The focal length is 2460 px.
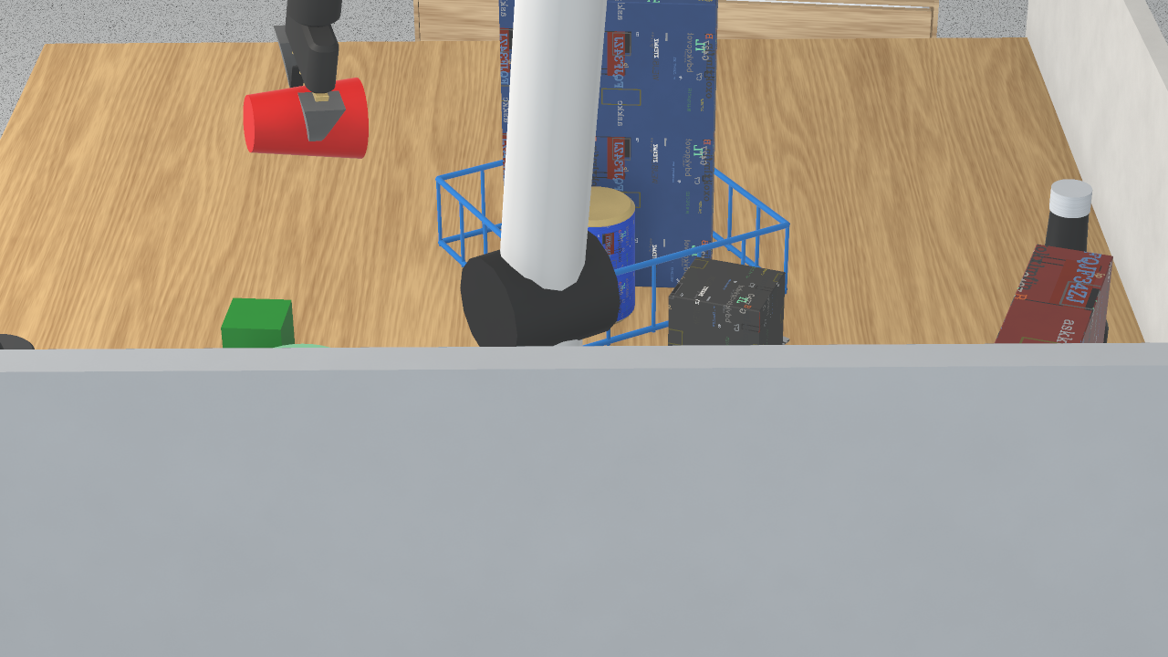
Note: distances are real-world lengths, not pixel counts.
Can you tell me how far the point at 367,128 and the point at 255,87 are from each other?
40.6 cm

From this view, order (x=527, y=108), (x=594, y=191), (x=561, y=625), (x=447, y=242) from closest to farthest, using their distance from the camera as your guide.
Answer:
(x=561, y=625), (x=527, y=108), (x=594, y=191), (x=447, y=242)

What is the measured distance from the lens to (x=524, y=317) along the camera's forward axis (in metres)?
1.970

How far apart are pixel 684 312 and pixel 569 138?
161mm

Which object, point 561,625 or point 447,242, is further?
point 447,242

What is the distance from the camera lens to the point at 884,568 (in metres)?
1.169

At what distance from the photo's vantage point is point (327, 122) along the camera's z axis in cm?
227.1

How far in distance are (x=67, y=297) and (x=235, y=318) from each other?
0.227 m

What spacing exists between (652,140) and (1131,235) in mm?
450

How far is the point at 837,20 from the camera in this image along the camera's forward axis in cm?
349.6

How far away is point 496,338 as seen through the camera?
6.573ft

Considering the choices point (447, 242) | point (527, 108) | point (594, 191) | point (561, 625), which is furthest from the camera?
point (447, 242)

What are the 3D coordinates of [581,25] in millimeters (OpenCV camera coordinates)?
(-2, -226, 1837)

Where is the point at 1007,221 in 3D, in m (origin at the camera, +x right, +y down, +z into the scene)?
(0.415, -0.105, 2.410)

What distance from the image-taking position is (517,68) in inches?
73.83

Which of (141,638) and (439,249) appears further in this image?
(439,249)

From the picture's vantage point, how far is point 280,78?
2711 millimetres

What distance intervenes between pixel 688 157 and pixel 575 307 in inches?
11.46

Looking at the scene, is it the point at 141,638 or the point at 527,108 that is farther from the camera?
the point at 527,108

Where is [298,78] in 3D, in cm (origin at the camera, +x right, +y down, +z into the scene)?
(-27.3, -23.9, 235.8)

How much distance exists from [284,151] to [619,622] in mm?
1219

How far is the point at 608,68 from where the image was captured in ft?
7.191

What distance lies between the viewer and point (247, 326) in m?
2.139
